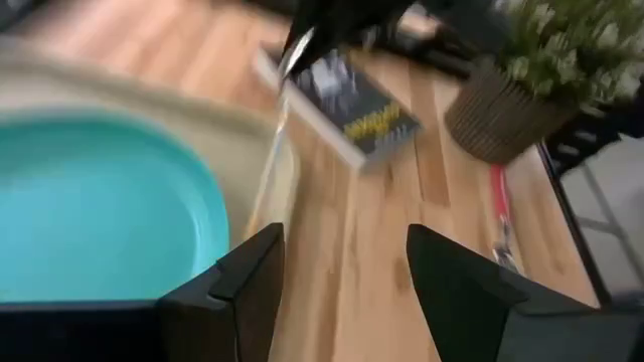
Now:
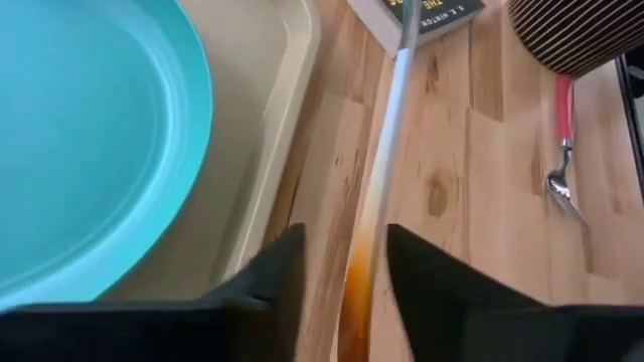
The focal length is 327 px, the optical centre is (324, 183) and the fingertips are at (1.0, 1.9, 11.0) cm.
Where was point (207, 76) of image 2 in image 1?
[222, 202]
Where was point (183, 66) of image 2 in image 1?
[205, 201]
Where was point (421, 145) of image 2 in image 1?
[384, 237]
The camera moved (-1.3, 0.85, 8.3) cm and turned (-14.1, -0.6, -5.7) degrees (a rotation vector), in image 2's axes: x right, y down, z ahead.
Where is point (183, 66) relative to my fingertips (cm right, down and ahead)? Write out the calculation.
Same point in image 1: (205, 201)
Lens distortion: small
With the camera's turn undone = (205, 201) rotated by (14.1, 0.6, 5.7) degrees = (209, 108)
Parallax in y = 108 - 66 = 42 px
Pixels from centre = 108 - 183 = -75 px
Depth = (focal length * move down - pixels from centre * move ahead) / parallax = (327 * 0.85 - (-75) * 8.3) / 42 = (277.95 - (-622.5)) / 42 = 900.45 / 42 = 21.4 cm
Right of the camera = (x - centre x) * depth / focal length = (183 - 324) * 21.4 / 327 = -9.2 cm
Down from the camera = (y - centre y) * depth / focal length = (66 - 183) * 21.4 / 327 = -7.7 cm
From the fingertips = (right, down, depth) - fingertips = (-9.2, -7.7, 21.4) - (1.0, 1.9, 11.0) = (-10.2, -9.6, 10.4) cm
Between the fingers? no
